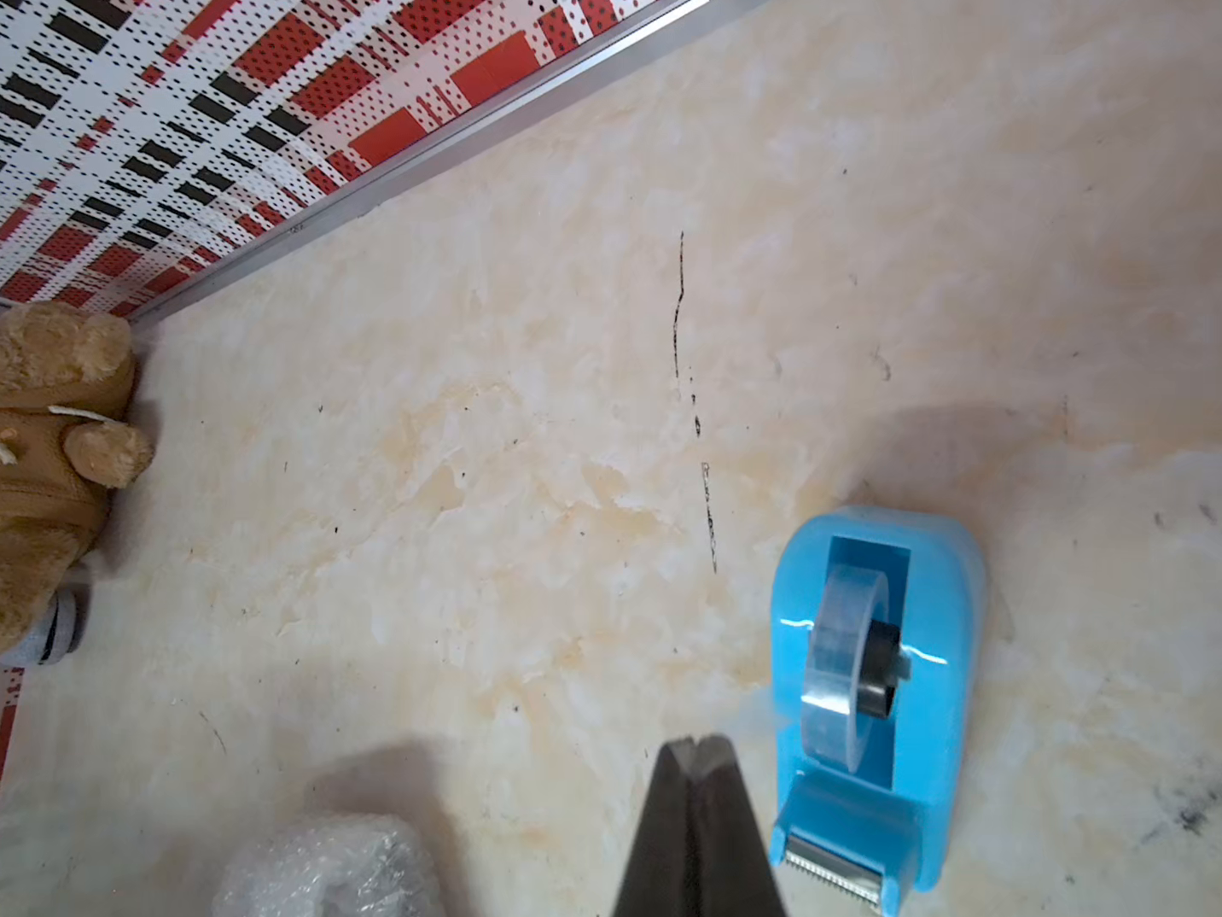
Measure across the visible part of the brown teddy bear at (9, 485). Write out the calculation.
Real size ≈ 27.3 cm
Edges: (6, 649), (13, 309)
Size in the image = √((13 - 6)² + (649 - 309)²) = 340 px
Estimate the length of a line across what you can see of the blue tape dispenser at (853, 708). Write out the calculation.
Real size ≈ 5.2 cm
Edges: (774, 696), (964, 726)
Size in the image = √((964 - 774)² + (726 - 696)²) = 192 px
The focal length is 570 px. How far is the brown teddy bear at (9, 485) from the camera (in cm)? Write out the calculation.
Distance from the camera = focal length × real size / size in the image = 570 × 27.3 / 340 = 45.8 cm
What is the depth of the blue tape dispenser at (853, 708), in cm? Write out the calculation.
Distance from the camera = focal length × real size / size in the image = 570 × 5.2 / 192 = 15.4 cm
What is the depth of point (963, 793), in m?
0.175
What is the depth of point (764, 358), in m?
0.235
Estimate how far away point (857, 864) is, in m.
0.151
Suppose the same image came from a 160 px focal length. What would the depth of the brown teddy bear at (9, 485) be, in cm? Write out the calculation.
Distance from the camera = focal length × real size / size in the image = 160 × 27.3 / 340 = 12.8 cm
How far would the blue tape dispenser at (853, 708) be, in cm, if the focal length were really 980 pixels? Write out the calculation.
Distance from the camera = focal length × real size / size in the image = 980 × 5.2 / 192 = 26.5 cm
